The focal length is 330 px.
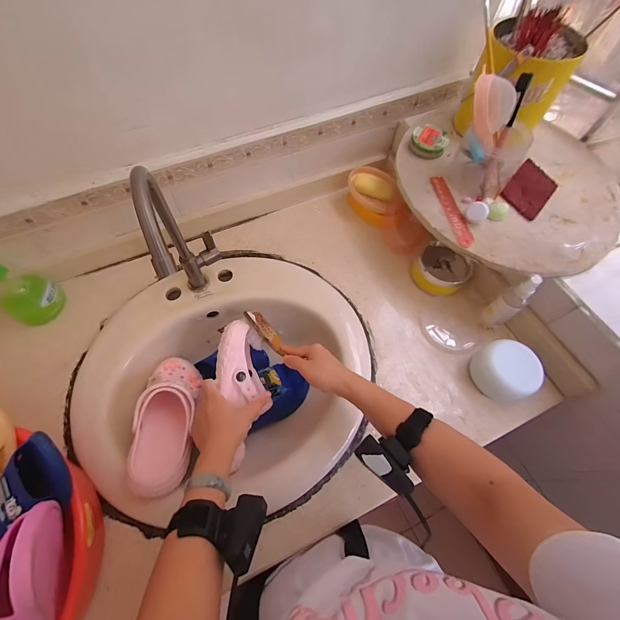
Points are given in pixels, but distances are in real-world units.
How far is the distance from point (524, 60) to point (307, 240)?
0.47 m

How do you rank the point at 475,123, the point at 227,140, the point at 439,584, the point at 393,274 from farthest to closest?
1. the point at 393,274
2. the point at 227,140
3. the point at 475,123
4. the point at 439,584

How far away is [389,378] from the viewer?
57.7cm

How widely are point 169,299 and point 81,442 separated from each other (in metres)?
0.26

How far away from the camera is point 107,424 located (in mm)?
521

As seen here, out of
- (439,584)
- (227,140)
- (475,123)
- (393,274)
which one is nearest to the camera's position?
(439,584)

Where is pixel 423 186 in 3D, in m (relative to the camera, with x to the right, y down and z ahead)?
(0.203, -0.225, 0.588)

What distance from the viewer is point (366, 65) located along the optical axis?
1.886ft

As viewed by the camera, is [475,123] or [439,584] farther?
[475,123]

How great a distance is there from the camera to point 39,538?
0.29 metres

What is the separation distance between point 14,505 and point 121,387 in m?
0.21

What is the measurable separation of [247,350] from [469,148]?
1.664ft

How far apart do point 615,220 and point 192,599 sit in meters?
0.78

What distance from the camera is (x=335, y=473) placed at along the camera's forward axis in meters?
0.51

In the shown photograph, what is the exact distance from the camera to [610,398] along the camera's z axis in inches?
20.44

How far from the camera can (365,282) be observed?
657mm

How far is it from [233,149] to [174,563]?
0.59m

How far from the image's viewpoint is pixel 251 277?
2.113 ft

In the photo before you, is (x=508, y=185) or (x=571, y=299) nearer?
(x=571, y=299)

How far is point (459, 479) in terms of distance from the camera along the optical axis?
1.193 feet

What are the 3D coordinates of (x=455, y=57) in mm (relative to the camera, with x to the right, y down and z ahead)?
(291, -509, 641)

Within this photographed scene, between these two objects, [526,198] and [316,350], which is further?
[526,198]

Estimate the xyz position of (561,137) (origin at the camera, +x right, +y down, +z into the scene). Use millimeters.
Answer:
(497, -347, 655)
